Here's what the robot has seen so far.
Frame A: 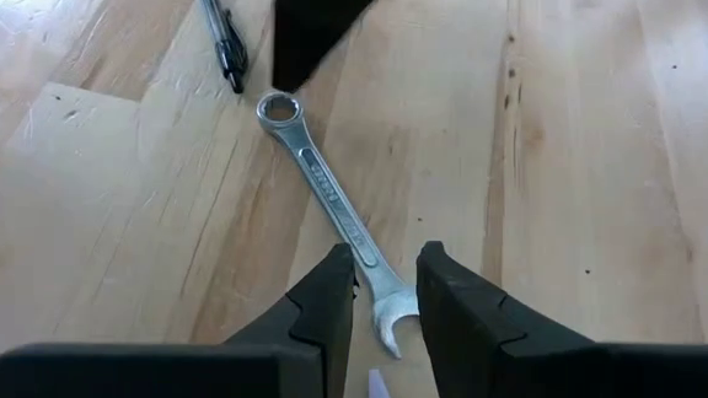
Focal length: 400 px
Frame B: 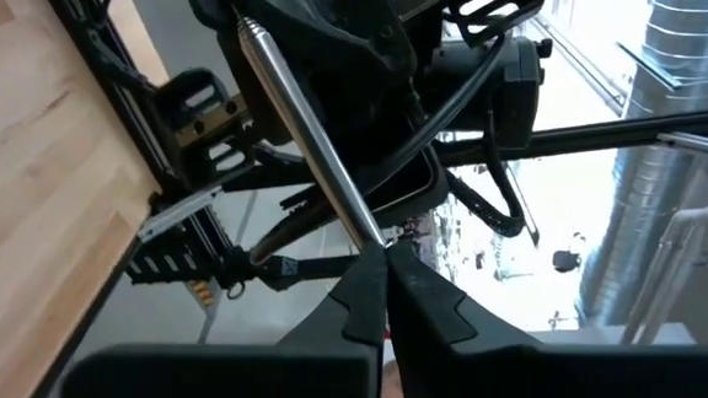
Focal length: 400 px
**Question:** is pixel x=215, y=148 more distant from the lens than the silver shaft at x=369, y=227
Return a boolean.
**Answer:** true

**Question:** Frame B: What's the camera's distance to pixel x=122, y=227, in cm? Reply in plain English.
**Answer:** The estimated depth of pixel x=122, y=227 from the camera is 59.9 centimeters.

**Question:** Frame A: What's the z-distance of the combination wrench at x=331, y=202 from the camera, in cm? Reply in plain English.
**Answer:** The scene depth at the combination wrench at x=331, y=202 is 17.3 centimeters.

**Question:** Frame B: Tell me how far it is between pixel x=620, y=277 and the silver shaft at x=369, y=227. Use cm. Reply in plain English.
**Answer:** The segment joining pixel x=620, y=277 and the silver shaft at x=369, y=227 has a length of 339.3 centimeters.

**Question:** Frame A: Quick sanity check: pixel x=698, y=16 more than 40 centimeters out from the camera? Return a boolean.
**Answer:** false

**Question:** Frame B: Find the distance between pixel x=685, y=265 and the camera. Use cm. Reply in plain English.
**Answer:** Pixel x=685, y=265 lies at roughly 210.3 centimeters from the camera.

